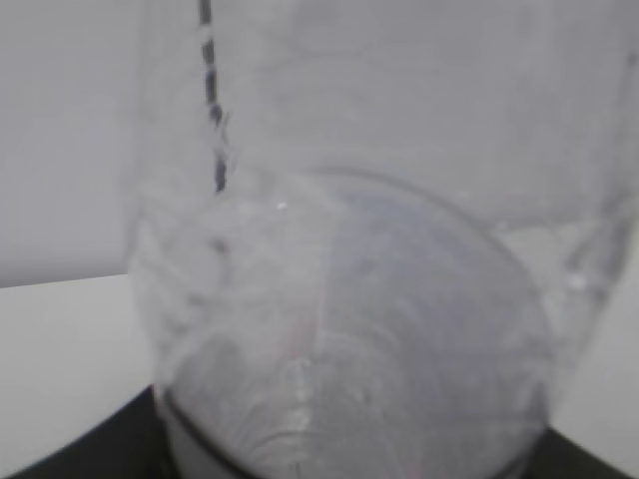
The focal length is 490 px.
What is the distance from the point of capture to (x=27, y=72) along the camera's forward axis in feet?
1.02

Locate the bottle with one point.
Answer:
(339, 299)

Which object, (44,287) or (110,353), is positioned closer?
(110,353)

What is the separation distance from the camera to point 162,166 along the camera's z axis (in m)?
0.34

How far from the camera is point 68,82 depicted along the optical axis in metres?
0.32

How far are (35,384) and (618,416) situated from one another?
12.74 inches

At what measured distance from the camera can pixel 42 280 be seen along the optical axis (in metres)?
0.38

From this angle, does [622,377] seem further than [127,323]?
No

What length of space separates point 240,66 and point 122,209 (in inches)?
5.48

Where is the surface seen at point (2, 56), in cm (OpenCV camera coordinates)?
(-19.4, -10.2, 30.4)

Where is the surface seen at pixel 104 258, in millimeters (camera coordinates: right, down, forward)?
(-167, 28, 385)

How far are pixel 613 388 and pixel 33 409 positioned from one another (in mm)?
324

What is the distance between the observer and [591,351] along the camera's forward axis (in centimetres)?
31.3

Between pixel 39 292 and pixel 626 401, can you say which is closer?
pixel 626 401

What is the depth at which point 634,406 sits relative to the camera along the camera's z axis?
0.27 meters

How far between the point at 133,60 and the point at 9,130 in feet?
0.31

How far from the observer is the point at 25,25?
29.8cm

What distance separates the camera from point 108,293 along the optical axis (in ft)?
1.17
